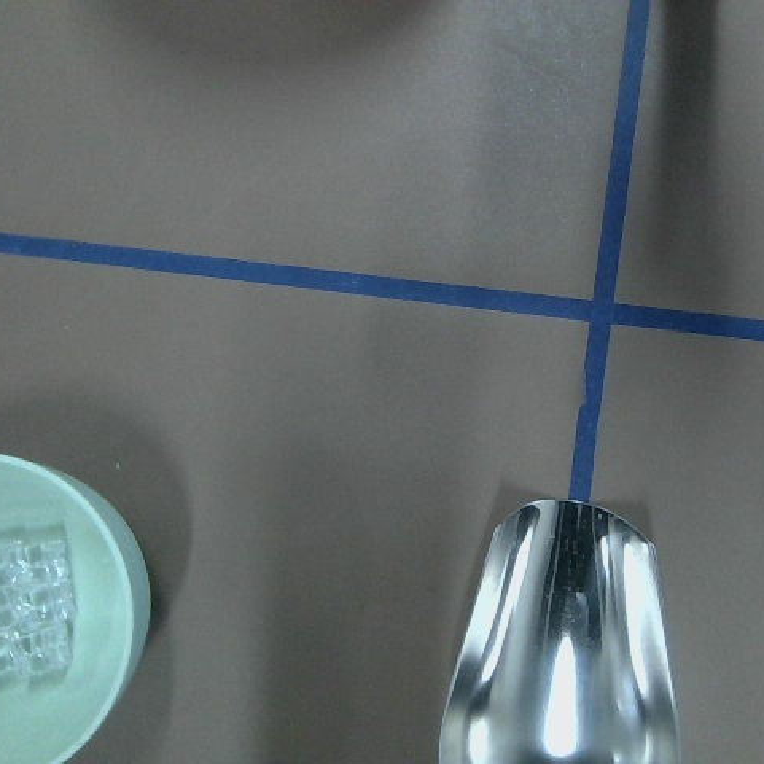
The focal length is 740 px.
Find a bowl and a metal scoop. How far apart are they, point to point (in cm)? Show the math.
Bowl: at (15, 723), depth: about 33.9 cm
Metal scoop: at (564, 675), depth: about 31.2 cm
Offset across the image: about 25.3 cm
Depth offset = 33.9 - 31.2 = 2.7 cm
Straight-line distance = sqrt(offset across the image^2 + depth offset^2) = sqrt(25.3^2 + 2.7^2) = 25.4 cm
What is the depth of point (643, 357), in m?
0.348
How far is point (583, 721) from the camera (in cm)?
30.8
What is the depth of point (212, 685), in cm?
35.0
